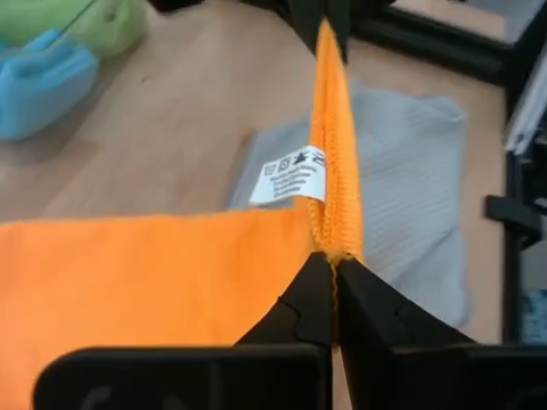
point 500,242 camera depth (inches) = 12.4
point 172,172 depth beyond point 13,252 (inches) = 2.2
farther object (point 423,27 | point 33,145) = point 423,27
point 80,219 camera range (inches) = 11.7
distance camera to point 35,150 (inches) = 12.9
